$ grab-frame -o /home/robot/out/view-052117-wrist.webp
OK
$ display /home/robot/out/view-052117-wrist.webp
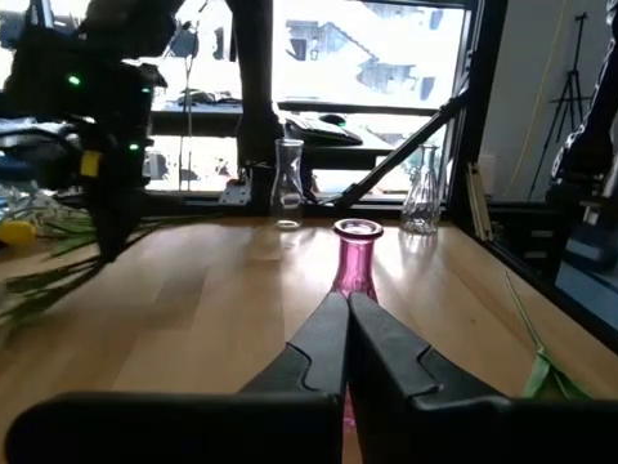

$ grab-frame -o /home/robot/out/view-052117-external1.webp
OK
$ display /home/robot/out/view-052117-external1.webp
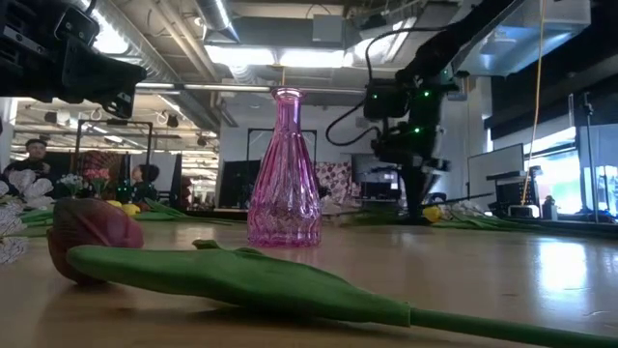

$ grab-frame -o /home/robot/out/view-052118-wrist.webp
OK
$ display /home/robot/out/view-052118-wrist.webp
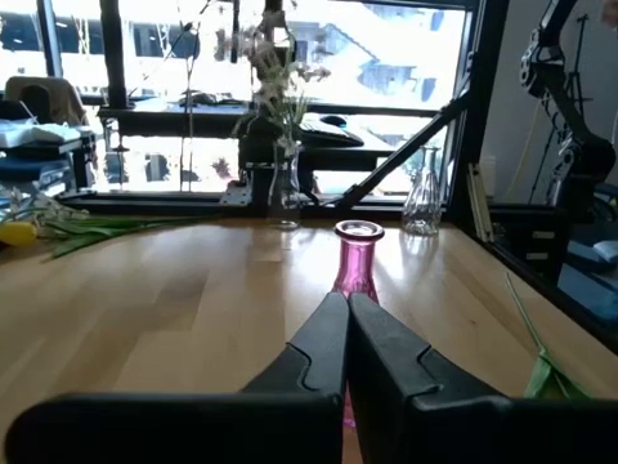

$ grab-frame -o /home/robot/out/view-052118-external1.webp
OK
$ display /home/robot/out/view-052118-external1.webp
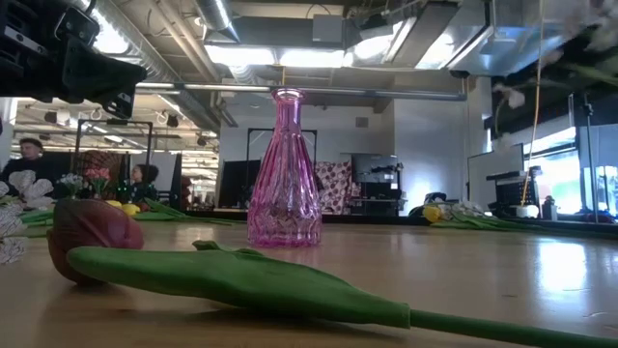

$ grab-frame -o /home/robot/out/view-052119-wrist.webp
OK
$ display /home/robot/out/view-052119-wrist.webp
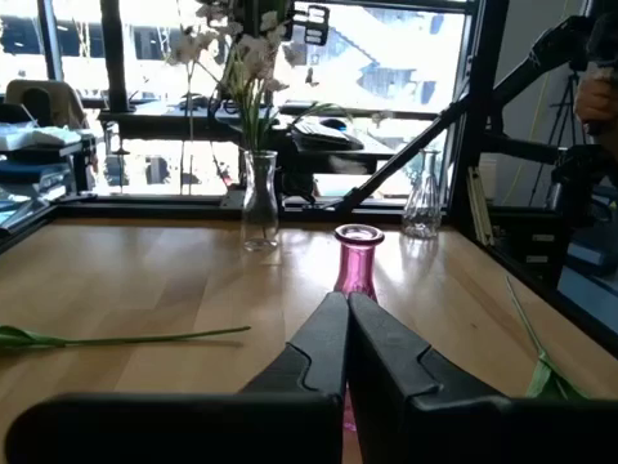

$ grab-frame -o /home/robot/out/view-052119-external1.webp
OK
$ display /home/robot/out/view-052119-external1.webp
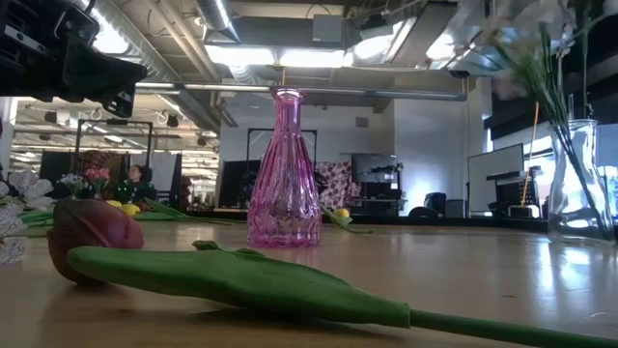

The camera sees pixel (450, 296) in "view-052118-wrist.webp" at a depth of 20.6 inches.
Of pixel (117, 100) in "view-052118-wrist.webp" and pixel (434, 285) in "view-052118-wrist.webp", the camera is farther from pixel (117, 100) in "view-052118-wrist.webp".
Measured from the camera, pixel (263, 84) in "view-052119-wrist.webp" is 23.5 inches away.
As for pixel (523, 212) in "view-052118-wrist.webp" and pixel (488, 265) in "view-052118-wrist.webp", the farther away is pixel (523, 212) in "view-052118-wrist.webp".
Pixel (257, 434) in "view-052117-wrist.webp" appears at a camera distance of 1.3 inches.
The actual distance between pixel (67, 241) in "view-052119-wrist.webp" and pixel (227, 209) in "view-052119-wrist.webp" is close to 10.3 inches.
